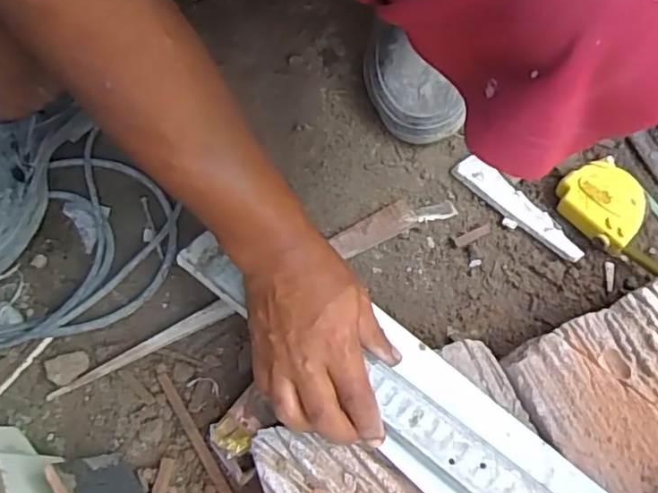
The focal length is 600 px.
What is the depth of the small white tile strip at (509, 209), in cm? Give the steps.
Edge pixels: (460, 161), (581, 260)
Actual size ≈ 15.5 cm
Size in the image = √((581 - 460)² + (260 - 161)²) = 156 px
Depth = focal length × actual size / size in the image = 600 × 15.5 / 156 = 59.6 cm
